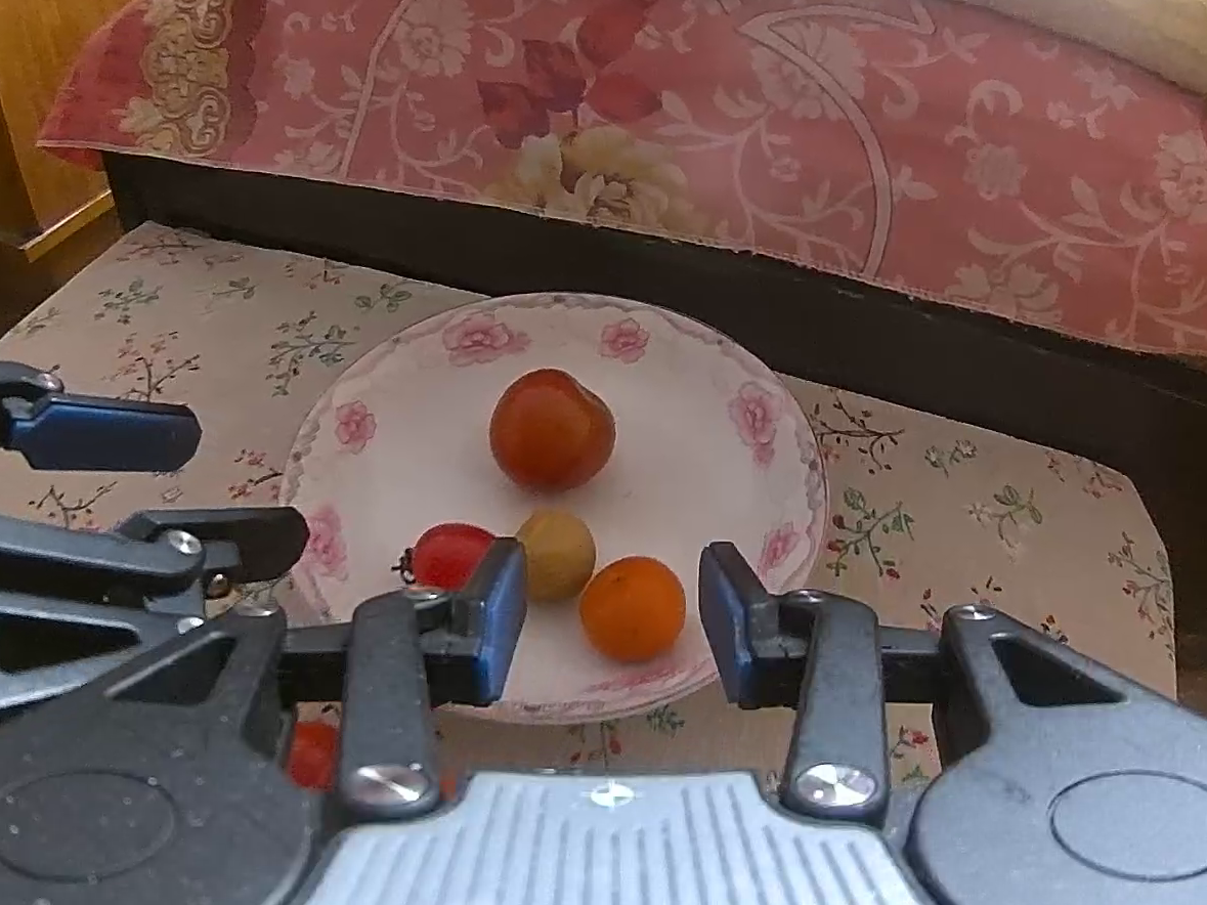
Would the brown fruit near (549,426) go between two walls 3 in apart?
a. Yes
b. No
a
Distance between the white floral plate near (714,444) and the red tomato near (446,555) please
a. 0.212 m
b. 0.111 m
b
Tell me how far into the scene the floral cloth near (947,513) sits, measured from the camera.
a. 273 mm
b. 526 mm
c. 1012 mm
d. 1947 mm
a
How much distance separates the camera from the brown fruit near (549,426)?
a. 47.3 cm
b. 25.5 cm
b
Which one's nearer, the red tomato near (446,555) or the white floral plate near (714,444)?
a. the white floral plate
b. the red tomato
b
